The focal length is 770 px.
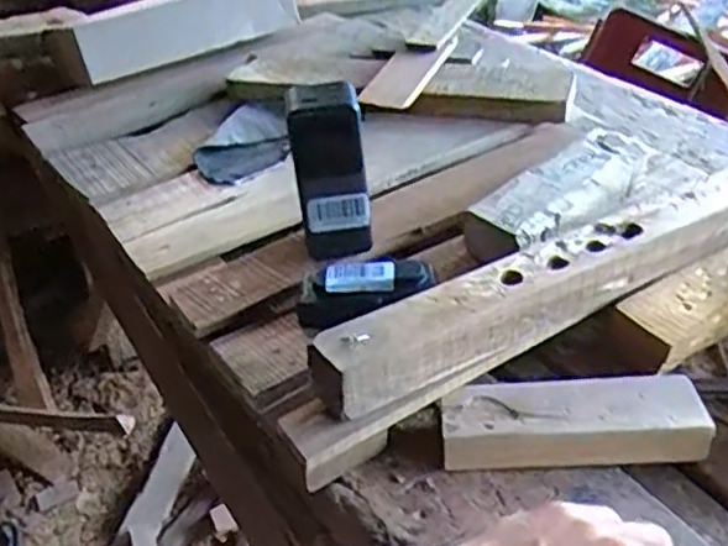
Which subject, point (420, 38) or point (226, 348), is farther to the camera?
point (420, 38)

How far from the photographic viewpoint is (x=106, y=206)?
747 mm

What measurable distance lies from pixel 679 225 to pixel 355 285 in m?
0.242

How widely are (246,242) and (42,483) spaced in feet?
3.034

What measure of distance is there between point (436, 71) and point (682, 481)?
0.512m

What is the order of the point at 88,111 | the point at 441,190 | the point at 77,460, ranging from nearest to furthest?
the point at 441,190 < the point at 88,111 < the point at 77,460

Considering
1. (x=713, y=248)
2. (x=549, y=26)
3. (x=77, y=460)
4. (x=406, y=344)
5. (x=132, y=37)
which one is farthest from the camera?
(x=549, y=26)

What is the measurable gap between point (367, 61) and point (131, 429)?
818 millimetres

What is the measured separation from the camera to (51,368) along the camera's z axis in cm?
152.2

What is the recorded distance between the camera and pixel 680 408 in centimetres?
50.1

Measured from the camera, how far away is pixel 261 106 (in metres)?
0.848

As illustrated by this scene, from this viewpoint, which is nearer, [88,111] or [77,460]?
[88,111]

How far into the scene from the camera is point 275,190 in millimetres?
741

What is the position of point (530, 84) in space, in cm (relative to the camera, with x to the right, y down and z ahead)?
(17.4, -19.7, 80.8)

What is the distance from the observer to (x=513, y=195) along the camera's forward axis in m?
0.617

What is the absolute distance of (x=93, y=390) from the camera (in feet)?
5.037

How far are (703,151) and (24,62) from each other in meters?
0.938

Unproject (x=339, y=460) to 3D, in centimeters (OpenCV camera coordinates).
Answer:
(-1.6, 12.0, 49.6)

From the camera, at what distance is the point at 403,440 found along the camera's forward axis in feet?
1.756

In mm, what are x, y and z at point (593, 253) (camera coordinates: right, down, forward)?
(163, -14, 548)

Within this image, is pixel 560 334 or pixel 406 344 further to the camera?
pixel 560 334

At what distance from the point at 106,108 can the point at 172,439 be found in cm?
67.6

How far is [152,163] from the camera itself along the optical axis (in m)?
0.804
